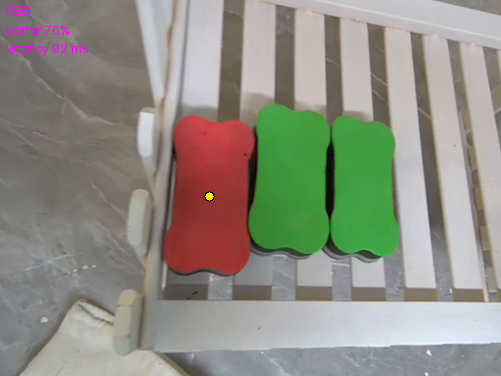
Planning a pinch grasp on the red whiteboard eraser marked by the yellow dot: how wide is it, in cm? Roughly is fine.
3
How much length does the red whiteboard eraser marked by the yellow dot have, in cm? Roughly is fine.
7
